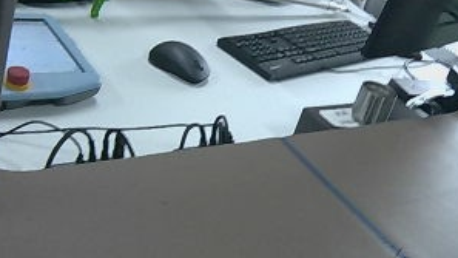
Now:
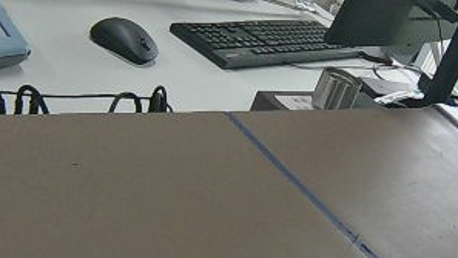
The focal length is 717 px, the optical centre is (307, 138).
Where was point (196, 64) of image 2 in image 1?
[244, 78]
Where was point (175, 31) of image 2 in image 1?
[222, 46]
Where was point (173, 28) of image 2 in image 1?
[220, 43]
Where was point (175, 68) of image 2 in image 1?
[226, 86]
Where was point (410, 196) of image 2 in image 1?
[444, 206]
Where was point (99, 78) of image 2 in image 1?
[163, 104]
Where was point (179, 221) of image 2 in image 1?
[251, 248]
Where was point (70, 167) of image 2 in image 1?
[159, 205]
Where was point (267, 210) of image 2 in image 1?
[322, 231]
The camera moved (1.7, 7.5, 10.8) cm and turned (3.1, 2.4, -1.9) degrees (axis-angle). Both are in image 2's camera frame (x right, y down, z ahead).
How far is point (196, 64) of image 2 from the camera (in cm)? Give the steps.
Match in image 1: (244, 78)
Lens distortion: small
With the camera's turn undone = (244, 78) rotated by (-3.1, -2.4, 1.9) degrees = (215, 114)
Parallax in y = 114 - 64 = 50 px
Pixels from centre = 114 - 138 = -24 px
Depth = (focal length * move down - pixels from centre * move ahead) / parallax = (717 * 7.5 - (-24) * 10.8) / 50 = (5377.5 - (-259.2)) / 50 = 5636.7 / 50 = 112.7 cm
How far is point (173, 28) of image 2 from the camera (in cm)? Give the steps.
Match in image 1: (220, 43)
Lens distortion: small
With the camera's turn undone = (220, 43) rotated by (-3.1, -2.4, 1.9) degrees = (193, 78)
Parallax in y = 78 - 28 = 50 px
Pixels from centre = 78 - 138 = -60 px
Depth = (focal length * move down - pixels from centre * move ahead) / parallax = (717 * 7.5 - (-60) * 10.8) / 50 = (5377.5 - (-648)) / 50 = 6025.5 / 50 = 120.5 cm
